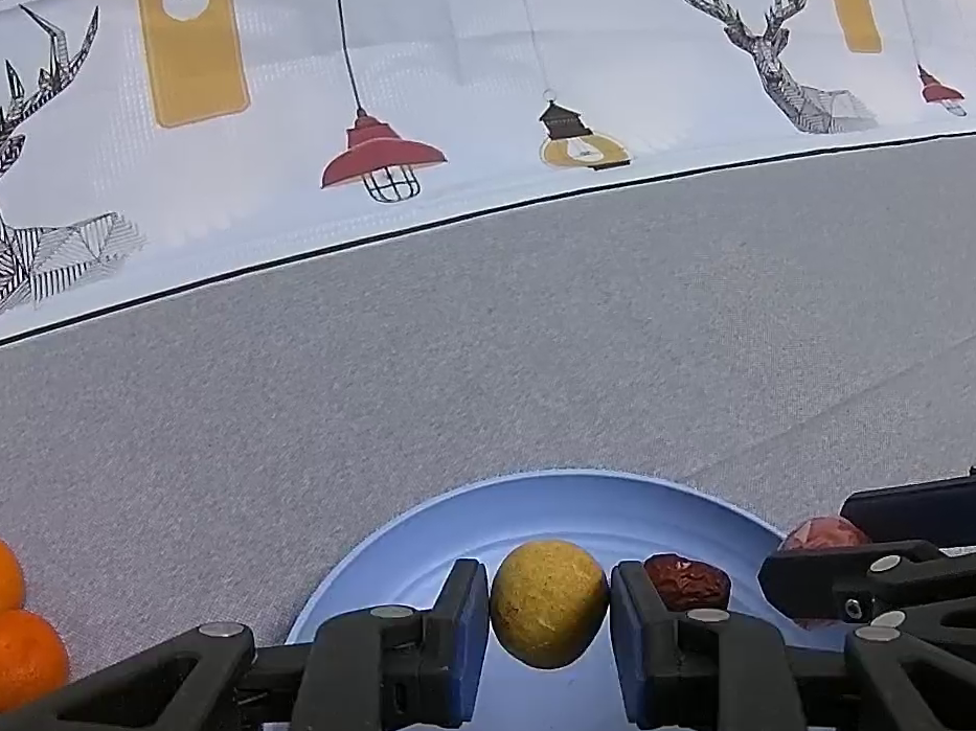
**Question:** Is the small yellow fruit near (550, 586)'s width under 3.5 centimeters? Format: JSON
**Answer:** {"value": true}

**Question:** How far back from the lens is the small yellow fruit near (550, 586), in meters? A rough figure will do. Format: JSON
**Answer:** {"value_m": 0.15}

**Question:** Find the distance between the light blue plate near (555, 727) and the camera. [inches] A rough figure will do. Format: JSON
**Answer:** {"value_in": 9}

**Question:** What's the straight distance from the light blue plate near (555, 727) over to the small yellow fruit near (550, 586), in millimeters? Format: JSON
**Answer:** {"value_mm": 110}

